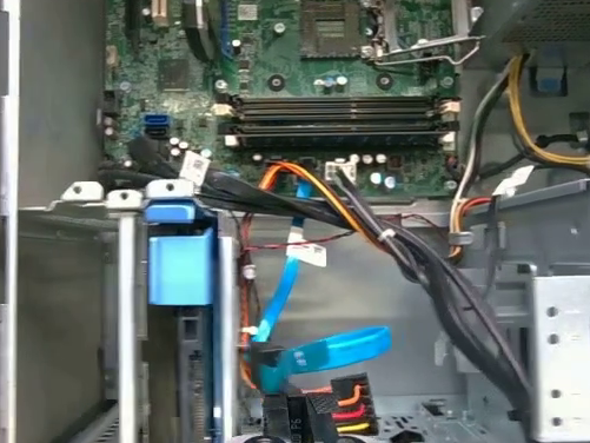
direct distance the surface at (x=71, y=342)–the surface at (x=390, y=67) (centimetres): 27
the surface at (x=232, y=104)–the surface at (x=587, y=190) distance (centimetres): 20
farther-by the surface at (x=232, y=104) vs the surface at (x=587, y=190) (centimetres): 11
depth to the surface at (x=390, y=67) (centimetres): 33
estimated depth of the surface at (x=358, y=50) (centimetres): 33
